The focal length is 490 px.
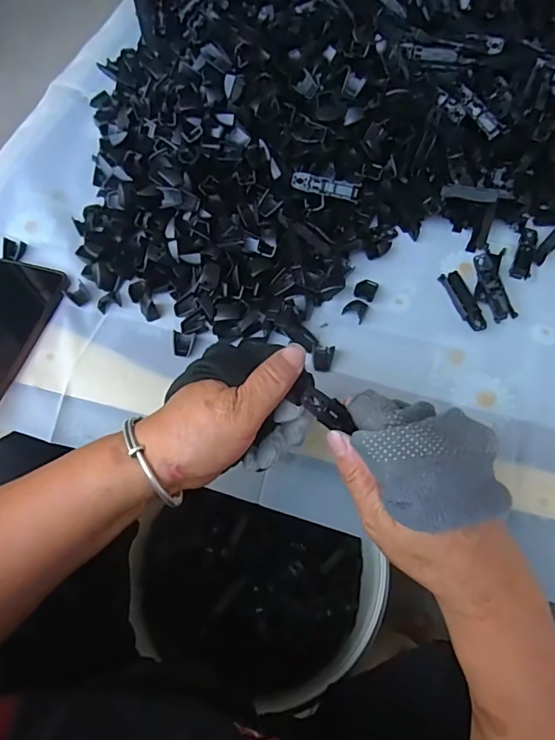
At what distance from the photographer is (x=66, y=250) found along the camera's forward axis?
477mm

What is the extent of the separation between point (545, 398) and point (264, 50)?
39.7 cm

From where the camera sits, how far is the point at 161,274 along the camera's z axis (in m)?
0.443

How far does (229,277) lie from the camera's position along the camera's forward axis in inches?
17.17

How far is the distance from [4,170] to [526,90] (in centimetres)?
55.0

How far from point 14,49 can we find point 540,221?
1500mm

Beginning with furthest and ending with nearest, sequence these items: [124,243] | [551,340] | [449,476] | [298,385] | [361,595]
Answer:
1. [361,595]
2. [124,243]
3. [551,340]
4. [298,385]
5. [449,476]

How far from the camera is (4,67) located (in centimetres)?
132.3

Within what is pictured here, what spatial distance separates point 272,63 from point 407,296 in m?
0.250

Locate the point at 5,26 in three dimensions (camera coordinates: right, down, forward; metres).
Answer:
(-0.766, -0.965, 1.387)

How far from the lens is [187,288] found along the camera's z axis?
451 mm

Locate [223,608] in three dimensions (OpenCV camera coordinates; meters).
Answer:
(-0.060, 0.266, 0.550)

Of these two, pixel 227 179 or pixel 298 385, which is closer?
pixel 298 385

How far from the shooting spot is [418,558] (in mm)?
263

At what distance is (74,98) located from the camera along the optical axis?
23.45 inches

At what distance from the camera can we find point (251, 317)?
16.75 inches

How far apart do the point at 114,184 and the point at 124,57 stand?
25.9 centimetres

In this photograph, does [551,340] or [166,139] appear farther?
[166,139]

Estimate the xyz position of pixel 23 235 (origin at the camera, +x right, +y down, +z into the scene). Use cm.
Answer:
(-25.3, -13.3, 48.9)

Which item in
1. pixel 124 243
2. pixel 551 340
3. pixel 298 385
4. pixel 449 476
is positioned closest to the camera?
pixel 449 476

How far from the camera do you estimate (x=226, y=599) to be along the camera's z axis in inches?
21.86

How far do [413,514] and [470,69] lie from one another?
484mm
